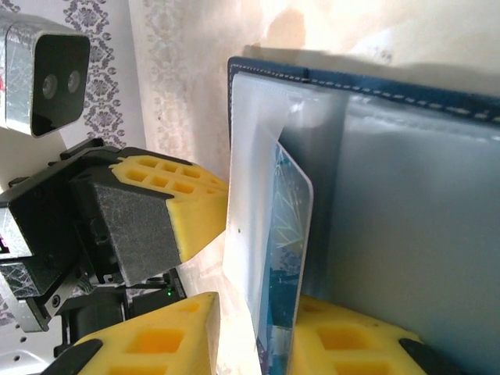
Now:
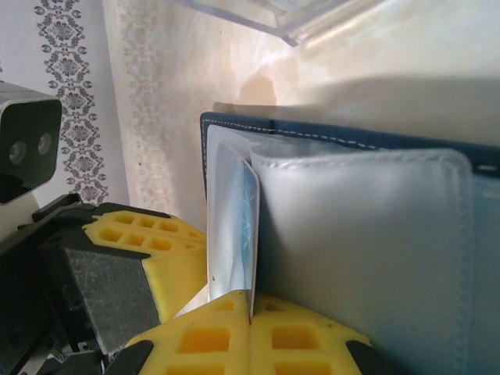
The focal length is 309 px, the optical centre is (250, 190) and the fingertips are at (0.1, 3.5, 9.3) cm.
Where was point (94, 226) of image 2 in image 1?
[120, 167]
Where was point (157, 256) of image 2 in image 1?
[180, 198]
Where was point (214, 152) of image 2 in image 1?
[240, 102]
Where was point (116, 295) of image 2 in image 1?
[140, 232]
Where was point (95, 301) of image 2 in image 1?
[121, 236]
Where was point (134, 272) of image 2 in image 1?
[158, 210]
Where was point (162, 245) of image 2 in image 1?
[185, 189]
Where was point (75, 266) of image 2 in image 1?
[103, 202]
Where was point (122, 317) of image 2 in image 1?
[145, 253]
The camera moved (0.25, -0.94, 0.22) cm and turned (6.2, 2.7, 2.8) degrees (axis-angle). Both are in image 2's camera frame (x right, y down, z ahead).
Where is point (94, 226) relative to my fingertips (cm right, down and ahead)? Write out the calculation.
In image 1: (120, 167)
Lens distortion: small
Corrected for the turn = (120, 167) rotated by (-6.2, -2.7, -2.8) degrees = (102, 207)
Shift in y = 207 − 226 = -19 px
Pixels from centre = 207 − 190 = 17 px
Depth = (focal length × move down − pixels from centre × move ahead) ÷ shift = (309 × (-0.94) − 17 × 0.22) ÷ (-19) = (-290.46 − 3.74) ÷ (-19) = -294.2 ÷ (-19) = 15.5 cm
Right of the camera = (x − centre x) × depth ÷ focal length = (94 − 250) × 15.5 ÷ 309 = -7.8 cm
Down from the camera = (y − centre y) × depth ÷ focal length = (226 − 190) × 15.5 ÷ 309 = 1.8 cm
From the fingertips = (right, down, depth) − fingertips = (-7.8, 1.8, 15.5) − (0.1, 3.5, 9.3) = (-7.9, -1.7, 6.2) cm
Between the fingers? no
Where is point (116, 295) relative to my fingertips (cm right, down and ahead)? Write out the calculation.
In image 1: (140, 232)
Lens distortion: small, but the shift is too small to rely on once the turn is undone
Depth by eye ≈ 13.5 cm
Right of the camera = (x − centre x) × depth ÷ focal length = (116 − 250) × 13.5 ÷ 309 = -5.9 cm
Down from the camera = (y − centre y) × depth ÷ focal length = (295 − 190) × 13.5 ÷ 309 = 4.6 cm
From the fingertips = (right, down, depth) − fingertips = (-5.9, 4.6, 13.5) − (0.1, 3.5, 9.3) = (-6.0, 1.1, 4.2) cm
Between the fingers? no
